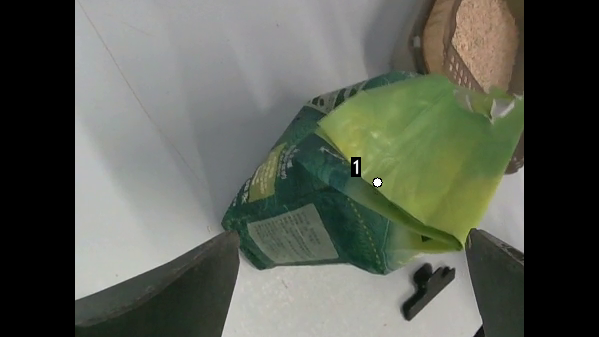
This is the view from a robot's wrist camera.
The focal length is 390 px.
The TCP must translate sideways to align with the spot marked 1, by 0.5 inches to the right.
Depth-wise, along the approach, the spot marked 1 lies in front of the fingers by 2.1 inches.
